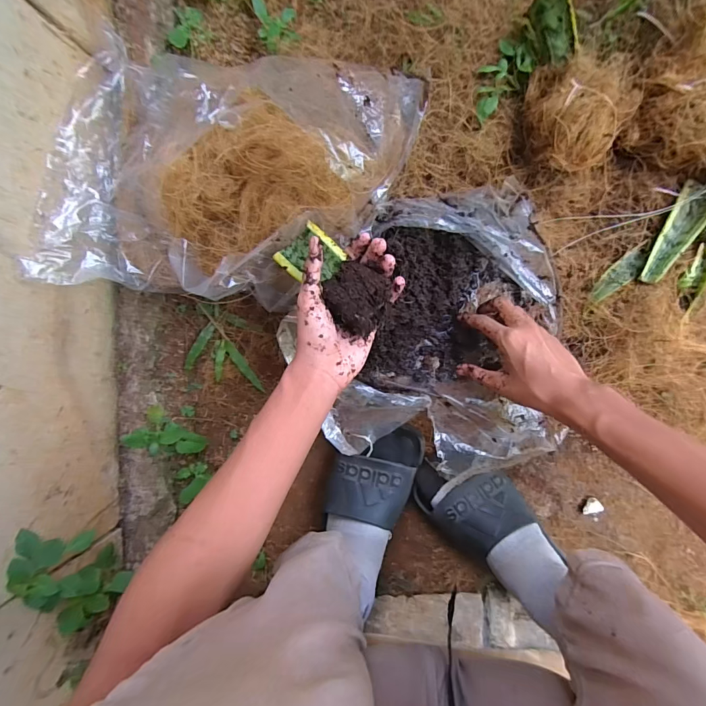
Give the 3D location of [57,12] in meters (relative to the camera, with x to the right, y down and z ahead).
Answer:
(-0.313, -0.360, 0.411)

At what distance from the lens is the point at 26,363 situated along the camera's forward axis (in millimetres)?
392

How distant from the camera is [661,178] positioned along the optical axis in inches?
17.51

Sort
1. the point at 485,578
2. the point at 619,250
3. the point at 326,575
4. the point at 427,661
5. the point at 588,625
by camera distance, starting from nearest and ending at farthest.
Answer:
the point at 588,625 < the point at 326,575 < the point at 427,661 < the point at 619,250 < the point at 485,578

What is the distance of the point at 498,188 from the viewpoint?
0.471 metres

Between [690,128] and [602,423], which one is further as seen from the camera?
[690,128]

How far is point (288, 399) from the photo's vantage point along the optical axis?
0.356 metres

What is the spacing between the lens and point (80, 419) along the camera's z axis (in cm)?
46.7

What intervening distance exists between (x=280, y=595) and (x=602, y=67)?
58.9 centimetres

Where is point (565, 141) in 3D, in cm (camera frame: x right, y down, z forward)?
(22.8, -22.7, 40.6)

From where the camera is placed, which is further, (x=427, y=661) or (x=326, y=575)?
(x=427, y=661)

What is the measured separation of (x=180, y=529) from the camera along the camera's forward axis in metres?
0.304

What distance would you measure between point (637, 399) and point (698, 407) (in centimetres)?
6.5

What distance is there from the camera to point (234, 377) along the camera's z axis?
0.546 m

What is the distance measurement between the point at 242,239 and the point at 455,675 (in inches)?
20.09

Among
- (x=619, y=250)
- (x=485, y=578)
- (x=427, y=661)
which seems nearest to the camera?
(x=427, y=661)

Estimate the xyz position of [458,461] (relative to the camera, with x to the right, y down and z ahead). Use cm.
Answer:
(13.0, 13.4, 46.1)

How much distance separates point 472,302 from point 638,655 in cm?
38.2

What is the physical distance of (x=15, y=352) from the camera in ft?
1.246

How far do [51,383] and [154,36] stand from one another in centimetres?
44.8

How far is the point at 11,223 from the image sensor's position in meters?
0.370

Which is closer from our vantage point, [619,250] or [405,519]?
[619,250]

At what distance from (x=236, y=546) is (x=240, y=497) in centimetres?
3.8
